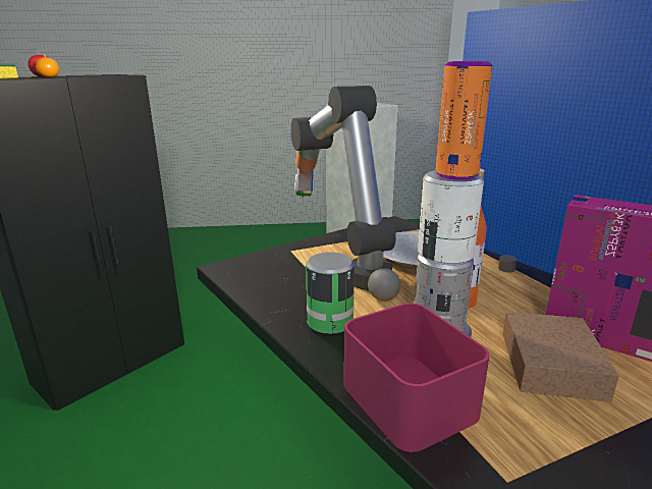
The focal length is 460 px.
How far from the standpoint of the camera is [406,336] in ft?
2.070

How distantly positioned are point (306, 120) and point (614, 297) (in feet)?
1.957

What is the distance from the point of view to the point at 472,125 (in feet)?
1.732

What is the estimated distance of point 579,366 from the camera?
561 millimetres

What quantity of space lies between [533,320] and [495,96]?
0.713m

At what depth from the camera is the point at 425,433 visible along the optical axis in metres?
0.486

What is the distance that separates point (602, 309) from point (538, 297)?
0.513 feet

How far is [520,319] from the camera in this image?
66.2 centimetres

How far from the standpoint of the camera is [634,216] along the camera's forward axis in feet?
1.942

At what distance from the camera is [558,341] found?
609 millimetres

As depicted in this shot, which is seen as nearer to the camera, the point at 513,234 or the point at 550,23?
the point at 550,23

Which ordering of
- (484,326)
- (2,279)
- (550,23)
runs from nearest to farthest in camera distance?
(484,326), (550,23), (2,279)

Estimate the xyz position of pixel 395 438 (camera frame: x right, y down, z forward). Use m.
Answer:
(0.076, 0.211, 0.495)

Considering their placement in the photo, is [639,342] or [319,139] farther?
[319,139]

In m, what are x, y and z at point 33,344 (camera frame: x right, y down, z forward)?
(-0.996, 0.341, 1.551)

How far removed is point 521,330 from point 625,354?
16.1 centimetres

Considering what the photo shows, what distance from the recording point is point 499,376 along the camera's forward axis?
60.7 cm
